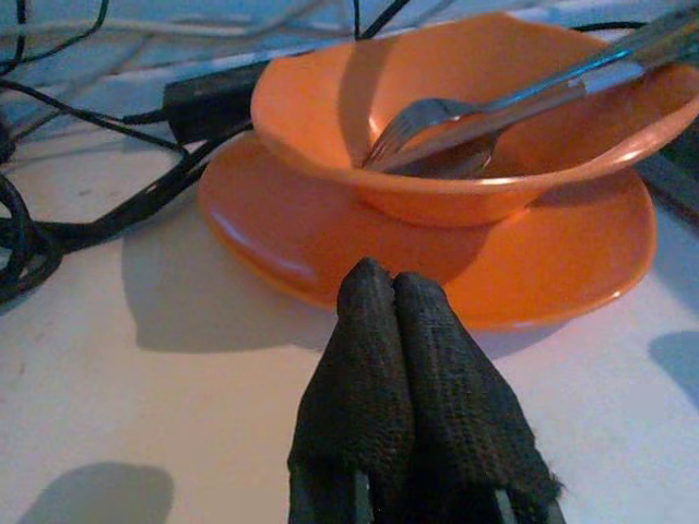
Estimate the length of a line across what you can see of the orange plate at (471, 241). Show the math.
Physical size ≈ 19.5 cm
Edge pixels: (206, 216), (651, 258)
Size in the image = √((651 - 206)² + (258 - 216)²) = 447 px
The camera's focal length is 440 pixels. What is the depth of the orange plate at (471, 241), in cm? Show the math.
Distance = focal length × physical size / size in the image = 440 × 19.5 / 447 = 19.2 cm
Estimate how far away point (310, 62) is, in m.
0.253
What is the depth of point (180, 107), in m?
0.313
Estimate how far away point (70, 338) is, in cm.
19.4
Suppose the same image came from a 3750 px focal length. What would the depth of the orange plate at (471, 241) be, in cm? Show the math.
Distance = focal length × physical size / size in the image = 3750 × 19.5 / 447 = 163.6 cm
